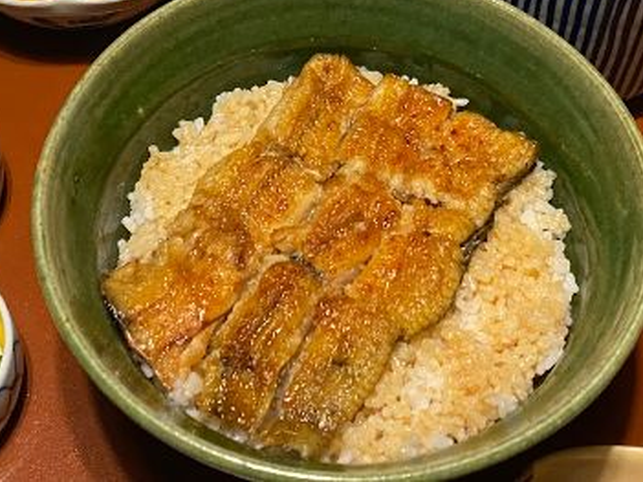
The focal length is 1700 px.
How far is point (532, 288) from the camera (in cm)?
55.8
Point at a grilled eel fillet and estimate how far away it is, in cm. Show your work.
Position in the image: (325, 259)
Edges: (196, 398), (479, 116)
Size in pixels = sqrt((479 - 196)^2 + (398 - 116)^2) = 400 px
Real size: about 12.9 cm
Distance = focal length * real size / size in pixels = 1700 * 12.9 / 400 = 54.8 cm
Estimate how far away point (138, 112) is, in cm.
59.0
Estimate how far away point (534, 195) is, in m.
0.579
